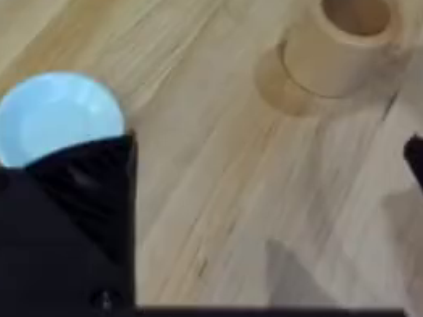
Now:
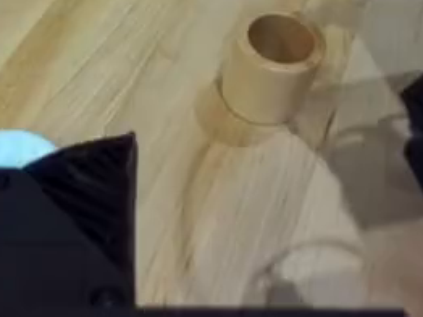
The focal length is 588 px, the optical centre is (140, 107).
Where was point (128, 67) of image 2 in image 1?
[190, 21]
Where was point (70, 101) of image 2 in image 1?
[129, 49]
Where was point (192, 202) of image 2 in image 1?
[243, 166]
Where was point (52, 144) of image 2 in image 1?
[107, 94]
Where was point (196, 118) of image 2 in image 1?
[255, 82]
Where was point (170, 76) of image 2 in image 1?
[232, 36]
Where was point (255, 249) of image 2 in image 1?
[302, 221]
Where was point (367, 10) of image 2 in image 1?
out of view
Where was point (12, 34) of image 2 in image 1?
out of view
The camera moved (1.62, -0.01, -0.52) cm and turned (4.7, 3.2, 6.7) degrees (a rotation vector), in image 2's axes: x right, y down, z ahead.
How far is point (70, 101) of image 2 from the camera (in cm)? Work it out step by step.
In image 1: (129, 49)
Lens distortion: small
With the camera's turn undone = (129, 49) rotated by (-4.7, -3.2, -6.7) degrees = (92, 101)
Shift in x = 92 - 70 = 22 px
Pixels from centre = 92 - 140 = -48 px
Depth = (focal length × move right - pixels from centre × move ahead) / shift = (588 × 1.62 - (-48) × (-0.52)) / 22 = (952.56 - 24.96) / 22 = 927.6 / 22 = 42.2 cm
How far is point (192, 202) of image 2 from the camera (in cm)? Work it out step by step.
In image 1: (243, 166)
Lens distortion: small
With the camera's turn undone = (243, 166) rotated by (-4.7, -3.2, -6.7) degrees = (219, 204)
Shift in x = 219 - 192 = 27 px
Pixels from centre = 219 - 140 = 79 px
Depth = (focal length × move right - pixels from centre × move ahead) / shift = (588 × 1.62 - 79 × (-0.52)) / 27 = (952.56 - (-41.08)) / 27 = 993.64 / 27 = 36.8 cm
